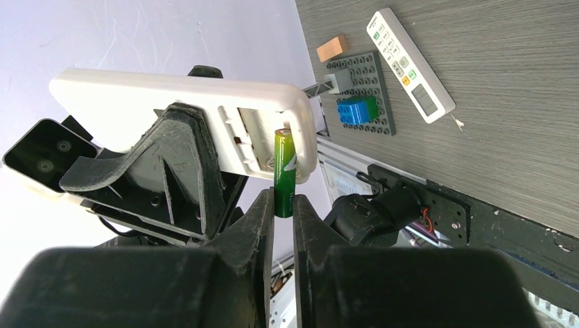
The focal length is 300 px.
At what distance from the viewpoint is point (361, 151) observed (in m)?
0.568

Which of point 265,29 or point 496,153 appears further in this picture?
point 265,29

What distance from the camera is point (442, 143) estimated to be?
1.255 ft

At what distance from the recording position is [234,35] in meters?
0.579

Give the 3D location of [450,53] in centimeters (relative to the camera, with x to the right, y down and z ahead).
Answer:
(17.3, -11.9, 32.0)

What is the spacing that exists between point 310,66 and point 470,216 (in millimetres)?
440

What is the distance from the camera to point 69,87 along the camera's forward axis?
140 millimetres

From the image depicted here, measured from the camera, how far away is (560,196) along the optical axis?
0.282m

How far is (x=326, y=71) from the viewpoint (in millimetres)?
554

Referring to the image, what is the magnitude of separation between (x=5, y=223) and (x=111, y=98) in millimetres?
580

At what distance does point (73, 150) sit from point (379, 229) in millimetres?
354

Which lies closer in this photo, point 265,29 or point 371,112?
point 371,112

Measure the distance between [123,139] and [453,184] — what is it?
391mm

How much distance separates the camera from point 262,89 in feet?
0.375

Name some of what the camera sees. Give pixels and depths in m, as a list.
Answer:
- slim green battery (284,161): 0.128 m
- white plastic remote (168,89): 0.123 m

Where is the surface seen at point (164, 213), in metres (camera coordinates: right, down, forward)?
(-0.073, 0.029, 0.174)

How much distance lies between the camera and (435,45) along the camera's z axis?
33.1 centimetres

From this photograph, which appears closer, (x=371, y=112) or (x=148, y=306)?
(x=148, y=306)
